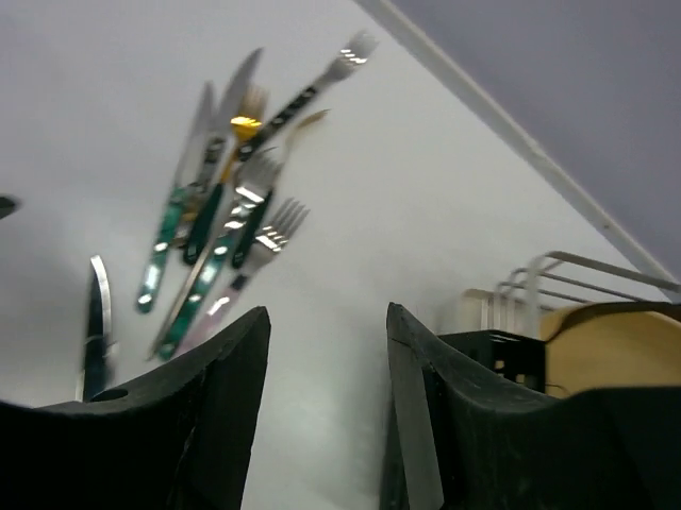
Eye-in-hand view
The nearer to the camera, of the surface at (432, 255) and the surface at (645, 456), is the surface at (645, 456).
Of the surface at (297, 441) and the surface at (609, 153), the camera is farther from the surface at (609, 153).
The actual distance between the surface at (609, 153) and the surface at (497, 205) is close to 0.15 m.
